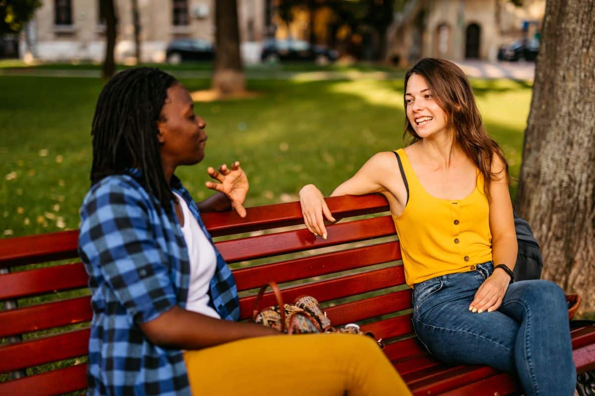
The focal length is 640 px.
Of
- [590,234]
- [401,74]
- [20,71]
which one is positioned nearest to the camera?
[590,234]

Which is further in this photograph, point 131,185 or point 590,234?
point 590,234

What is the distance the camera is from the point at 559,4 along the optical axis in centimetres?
396

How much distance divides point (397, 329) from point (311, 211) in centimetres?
75

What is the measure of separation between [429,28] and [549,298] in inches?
1574

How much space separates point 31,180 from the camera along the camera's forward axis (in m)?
7.51

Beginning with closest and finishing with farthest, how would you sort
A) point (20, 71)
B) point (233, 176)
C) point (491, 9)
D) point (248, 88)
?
point (233, 176) → point (248, 88) → point (20, 71) → point (491, 9)

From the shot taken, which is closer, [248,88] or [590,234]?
[590,234]

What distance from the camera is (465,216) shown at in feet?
9.37

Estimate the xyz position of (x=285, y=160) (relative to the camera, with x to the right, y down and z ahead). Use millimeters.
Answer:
(-169, -527, 8953)

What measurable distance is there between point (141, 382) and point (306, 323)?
0.60m

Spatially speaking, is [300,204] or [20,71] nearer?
[300,204]

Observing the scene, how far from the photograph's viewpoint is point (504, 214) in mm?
2936

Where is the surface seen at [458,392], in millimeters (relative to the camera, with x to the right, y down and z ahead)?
(615, 742, 2457)

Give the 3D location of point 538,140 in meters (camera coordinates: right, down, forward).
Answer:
(1.54, -0.37, 4.12)

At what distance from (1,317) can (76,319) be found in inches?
10.0

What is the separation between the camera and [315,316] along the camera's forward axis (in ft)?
7.90

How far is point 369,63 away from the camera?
40531 millimetres

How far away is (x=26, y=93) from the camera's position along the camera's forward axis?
1808 centimetres

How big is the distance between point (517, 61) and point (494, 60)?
7851mm

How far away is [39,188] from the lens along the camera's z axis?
7.14 meters

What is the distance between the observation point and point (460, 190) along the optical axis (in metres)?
2.91

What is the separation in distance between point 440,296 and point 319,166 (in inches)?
227
